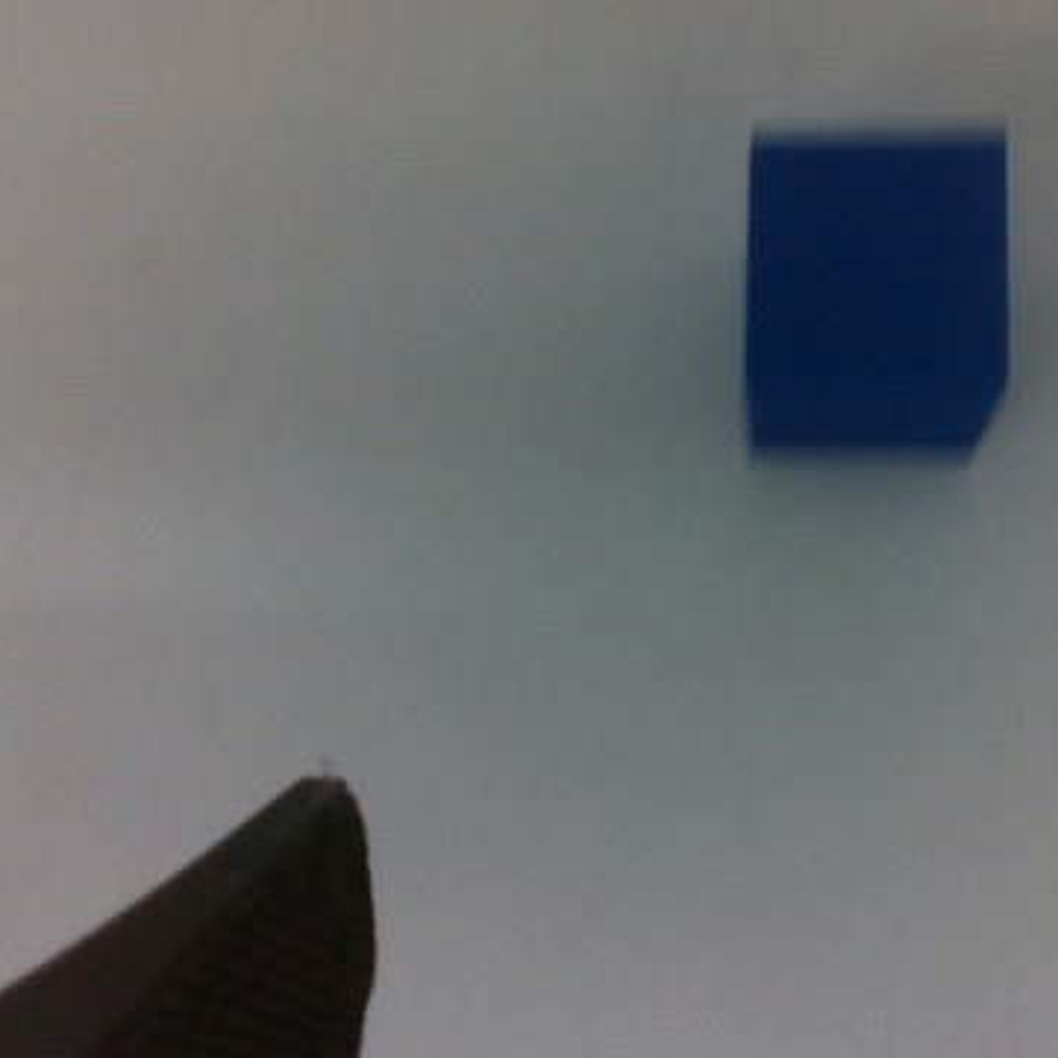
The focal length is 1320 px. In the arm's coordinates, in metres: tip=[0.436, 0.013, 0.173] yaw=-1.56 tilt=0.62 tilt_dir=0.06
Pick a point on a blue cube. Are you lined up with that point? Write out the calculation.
Blue cube: pixel (877, 283)
Where the gripper would land, going straight down: (756, 903)
Gap right in the picture ~ 0.024 m
Gap up in the picture ~ 0.114 m
Picture right, in the arm's axes = (cos(yaw), sin(yaw)) = (cos(-1.56), sin(-1.56)) = (0.011, -1.000)
Picture up, in the arm's axes = (-sin(yaw), cos(yaw)) = (1.000, 0.011)
Move = gap right * picture right + gap up * picture up = 0.024 * (0.011, -1.000) + 0.114 * (1.000, 0.011) = (0.114, -0.023) m
New position = tip + move = (0.436, 0.013) + (0.114, -0.023) = (0.550, -0.010) m
Length of the move = sqrt(0.114**2 + (-0.023)**2) = 0.116 m
Lined up (within 0.02 m)? 0.116 >= 0.02, so no
